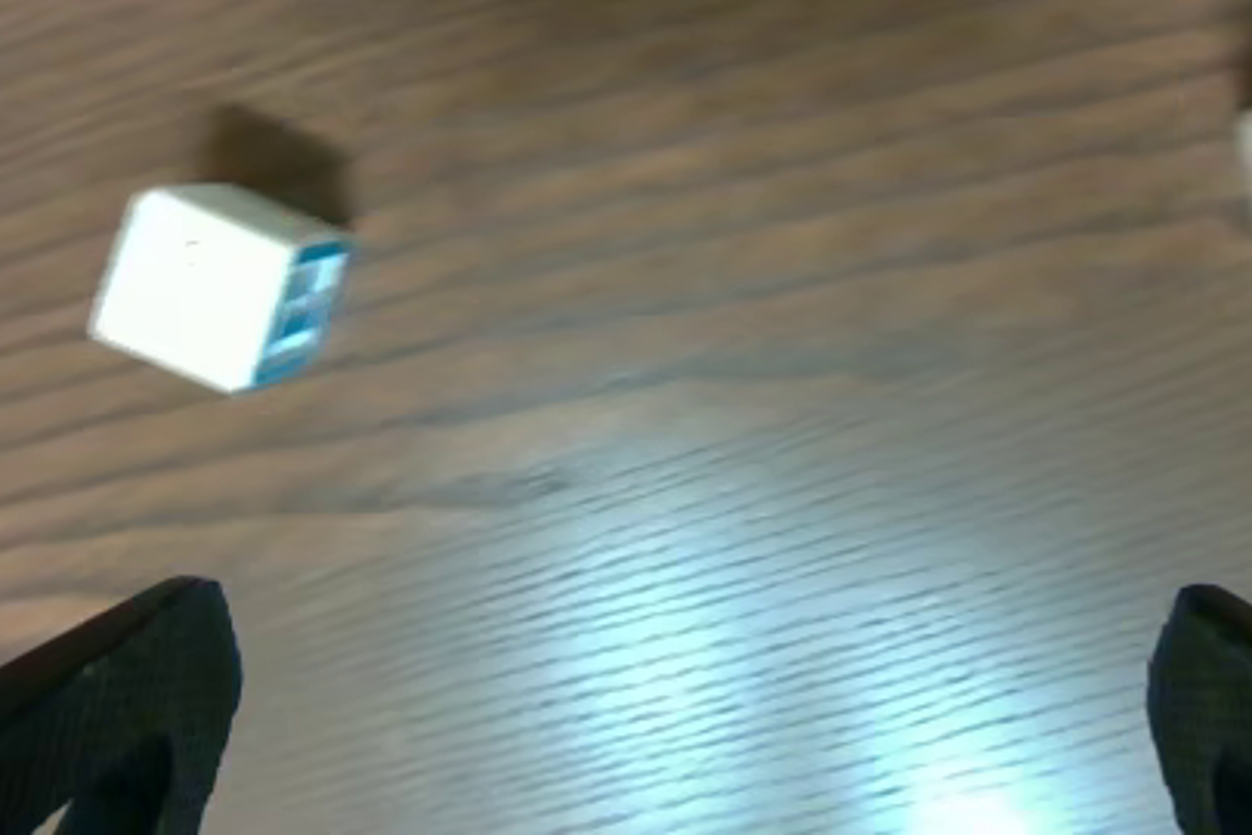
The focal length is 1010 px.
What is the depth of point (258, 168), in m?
0.212
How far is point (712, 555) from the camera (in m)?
0.216
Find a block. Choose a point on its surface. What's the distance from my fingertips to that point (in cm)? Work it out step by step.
Where the fingertips would meet: pixel (674, 635), depth ≈ 9.5 cm
Block: pixel (227, 267), depth ≈ 18.4 cm
Ahead = object depth − fingertip depth = 18.4 − 9.5 = 8.9 cm
Right of the fingertips ≈ -8.3 cm
Down from the fingertips ≈ -3.6 cm
Total distance = √(ahead² + right² + down²) = √(8.9² + (-8.3)² + (-3.6)²) = 12.7 cm
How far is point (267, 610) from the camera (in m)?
0.223
